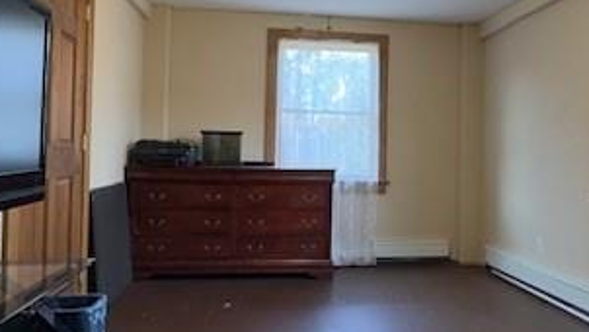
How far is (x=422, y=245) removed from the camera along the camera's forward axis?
5.26 metres

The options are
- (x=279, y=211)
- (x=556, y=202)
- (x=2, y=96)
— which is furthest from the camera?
(x=279, y=211)

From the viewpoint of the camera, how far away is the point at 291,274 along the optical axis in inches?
185

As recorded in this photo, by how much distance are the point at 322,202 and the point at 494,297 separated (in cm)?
157

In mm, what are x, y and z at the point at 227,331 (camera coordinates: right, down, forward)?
(-377, 961, 3280)

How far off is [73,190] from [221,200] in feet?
4.65

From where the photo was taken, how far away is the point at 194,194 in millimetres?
4559

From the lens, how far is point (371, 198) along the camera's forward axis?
5146mm

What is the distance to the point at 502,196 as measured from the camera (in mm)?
4831

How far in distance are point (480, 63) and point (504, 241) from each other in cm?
175

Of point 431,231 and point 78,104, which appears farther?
point 431,231

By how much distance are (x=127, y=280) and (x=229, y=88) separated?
6.21 ft

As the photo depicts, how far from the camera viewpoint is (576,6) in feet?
11.8

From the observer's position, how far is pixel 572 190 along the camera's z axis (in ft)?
12.2

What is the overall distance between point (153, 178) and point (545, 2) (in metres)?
3.36

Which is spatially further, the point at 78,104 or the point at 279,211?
the point at 279,211

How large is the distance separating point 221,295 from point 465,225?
2.53 m

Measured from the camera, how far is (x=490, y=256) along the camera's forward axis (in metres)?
5.03

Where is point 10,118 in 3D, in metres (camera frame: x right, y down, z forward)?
(-0.91, -0.16, 1.86)

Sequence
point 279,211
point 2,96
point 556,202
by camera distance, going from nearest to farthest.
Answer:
1. point 2,96
2. point 556,202
3. point 279,211

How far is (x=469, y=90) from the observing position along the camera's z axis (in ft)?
17.2

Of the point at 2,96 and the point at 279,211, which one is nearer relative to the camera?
the point at 2,96

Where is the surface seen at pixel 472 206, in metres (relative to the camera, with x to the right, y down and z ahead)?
(1.78, 0.39, 5.26)
